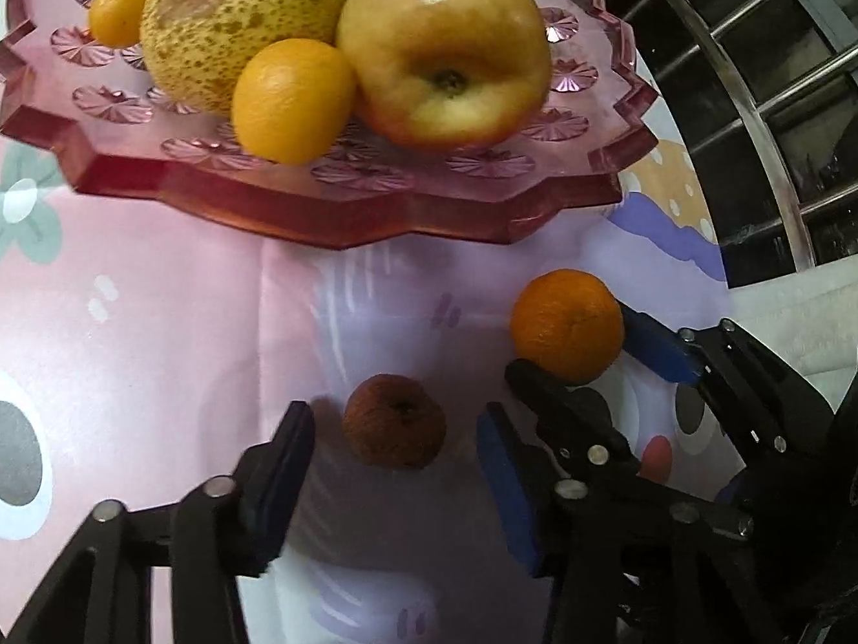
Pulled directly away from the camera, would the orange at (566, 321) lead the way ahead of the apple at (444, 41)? yes
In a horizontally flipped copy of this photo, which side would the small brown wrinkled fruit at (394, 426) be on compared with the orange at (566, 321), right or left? right
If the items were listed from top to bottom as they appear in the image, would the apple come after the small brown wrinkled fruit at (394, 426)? no
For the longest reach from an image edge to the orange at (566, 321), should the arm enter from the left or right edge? left
